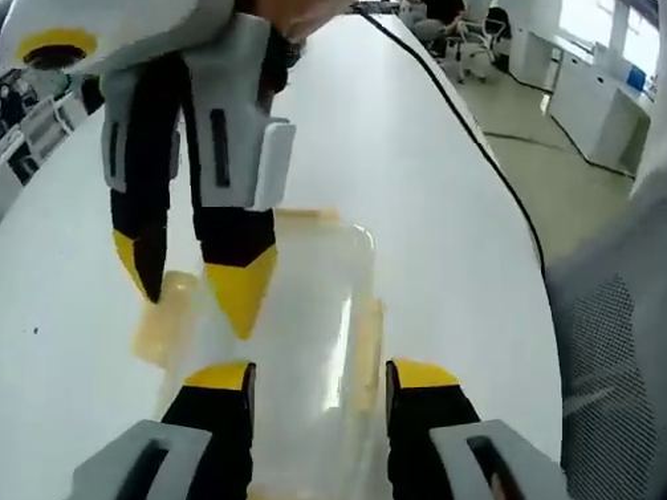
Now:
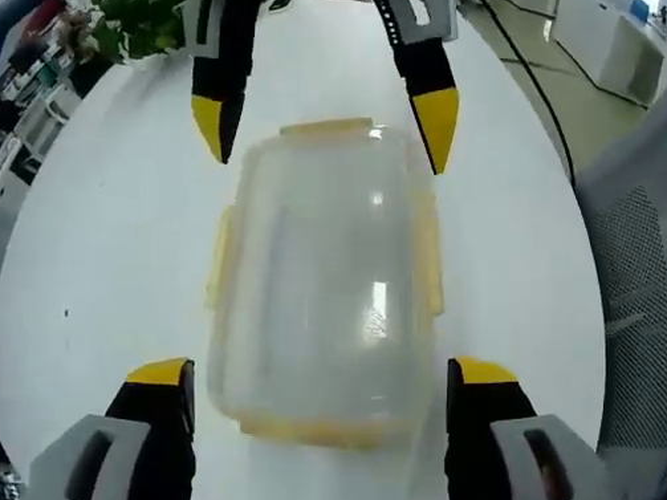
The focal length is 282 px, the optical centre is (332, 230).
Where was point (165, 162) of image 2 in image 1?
hidden
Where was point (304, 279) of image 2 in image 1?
[256, 350]
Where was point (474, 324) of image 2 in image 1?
hidden
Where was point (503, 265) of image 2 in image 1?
[455, 356]
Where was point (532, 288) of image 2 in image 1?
[484, 378]
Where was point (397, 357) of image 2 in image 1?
[336, 434]
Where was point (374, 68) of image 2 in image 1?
[357, 145]
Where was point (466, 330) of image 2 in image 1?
hidden
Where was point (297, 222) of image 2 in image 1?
hidden
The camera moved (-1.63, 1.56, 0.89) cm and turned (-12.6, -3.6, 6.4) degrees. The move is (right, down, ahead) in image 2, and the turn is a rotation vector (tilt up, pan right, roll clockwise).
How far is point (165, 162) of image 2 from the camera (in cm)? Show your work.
Same point in image 1: hidden, so can't triangulate
Estimated depth ≈ 30.6 cm
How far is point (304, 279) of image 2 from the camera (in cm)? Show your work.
Same point in image 1: (256, 350)
Lens distortion: too large to triangulate
Estimated depth ≈ 20.8 cm
